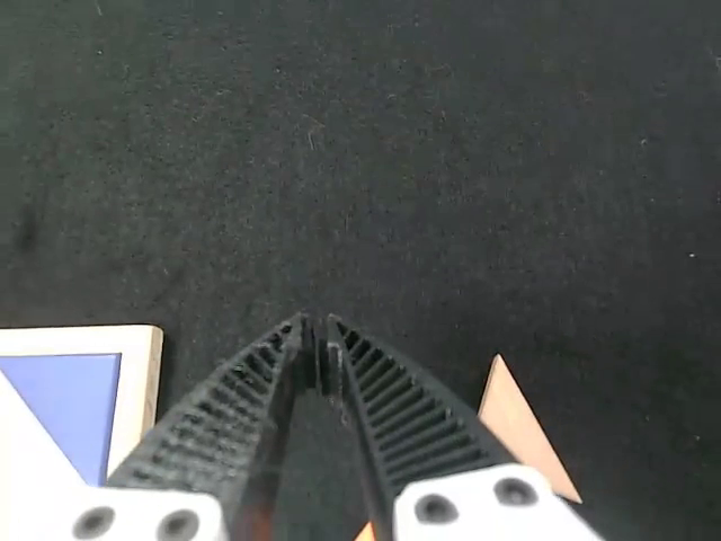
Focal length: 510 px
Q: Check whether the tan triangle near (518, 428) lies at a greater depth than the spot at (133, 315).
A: No
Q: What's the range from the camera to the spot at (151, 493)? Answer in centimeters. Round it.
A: Roughly 8 centimeters
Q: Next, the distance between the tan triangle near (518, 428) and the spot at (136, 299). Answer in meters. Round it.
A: Roughly 0.14 meters
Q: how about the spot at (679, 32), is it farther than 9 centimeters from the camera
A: Yes
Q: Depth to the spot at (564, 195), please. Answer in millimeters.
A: Roughly 190 millimeters
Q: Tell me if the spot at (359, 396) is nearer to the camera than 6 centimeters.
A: No
